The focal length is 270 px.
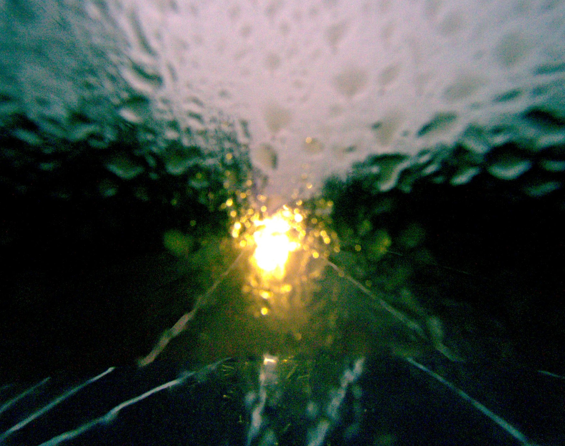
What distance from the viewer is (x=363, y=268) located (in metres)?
9.02

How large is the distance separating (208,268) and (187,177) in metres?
25.3

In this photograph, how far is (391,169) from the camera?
1405 inches

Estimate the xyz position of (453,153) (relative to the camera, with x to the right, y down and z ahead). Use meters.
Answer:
(16.93, -6.94, 27.32)

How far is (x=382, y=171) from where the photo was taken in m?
38.7

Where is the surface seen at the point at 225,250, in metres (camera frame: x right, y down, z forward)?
(-3.35, 1.60, 15.49)

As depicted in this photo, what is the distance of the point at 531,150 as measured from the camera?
64.2 ft

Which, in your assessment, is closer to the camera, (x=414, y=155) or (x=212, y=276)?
(x=212, y=276)

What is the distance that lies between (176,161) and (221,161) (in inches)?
774

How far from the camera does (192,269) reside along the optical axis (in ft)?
31.4

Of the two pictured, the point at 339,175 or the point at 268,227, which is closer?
the point at 268,227

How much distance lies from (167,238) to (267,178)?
89.6 ft

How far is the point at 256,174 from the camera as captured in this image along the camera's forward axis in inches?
1708

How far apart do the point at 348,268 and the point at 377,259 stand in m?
2.56

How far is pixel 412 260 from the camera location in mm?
10675

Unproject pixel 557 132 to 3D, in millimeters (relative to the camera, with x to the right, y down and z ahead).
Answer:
(17028, -5609, 17369)

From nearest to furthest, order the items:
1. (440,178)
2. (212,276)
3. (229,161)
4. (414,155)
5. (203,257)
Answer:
(212,276), (203,257), (440,178), (414,155), (229,161)

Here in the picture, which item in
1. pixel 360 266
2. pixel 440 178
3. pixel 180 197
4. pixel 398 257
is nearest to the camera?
pixel 360 266

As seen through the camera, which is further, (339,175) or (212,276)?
(339,175)

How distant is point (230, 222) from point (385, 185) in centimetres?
3065

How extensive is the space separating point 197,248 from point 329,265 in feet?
32.7

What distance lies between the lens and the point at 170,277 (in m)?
8.32

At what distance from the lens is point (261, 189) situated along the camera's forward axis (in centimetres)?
4531
